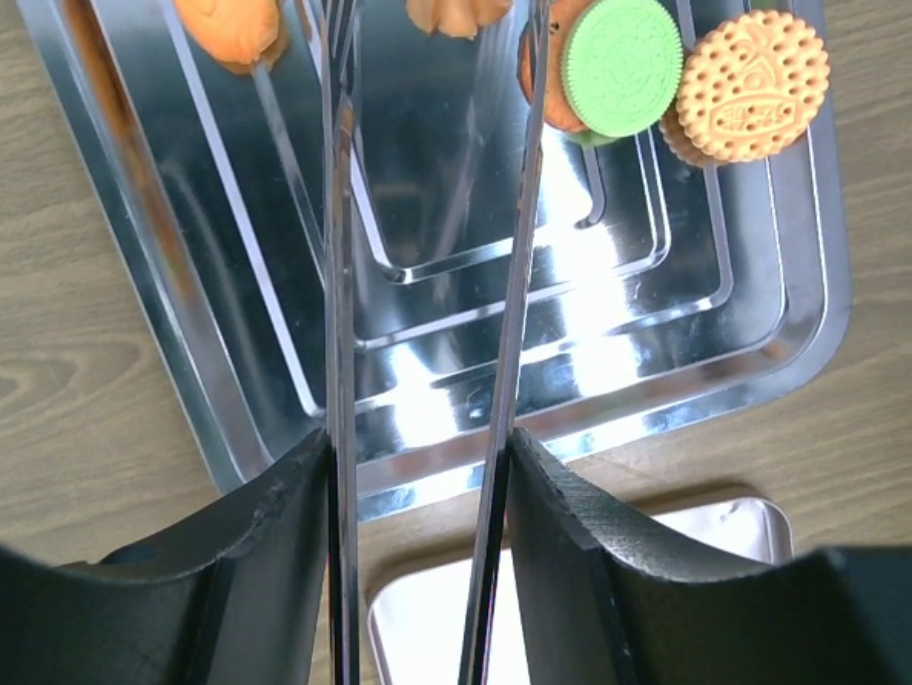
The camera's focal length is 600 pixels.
the round orange cookie at pixel x=753, y=83 left/right of gripper ... right
forward end effector travel left to the round orange cookie at pixel x=753, y=83 ... 12.6 cm
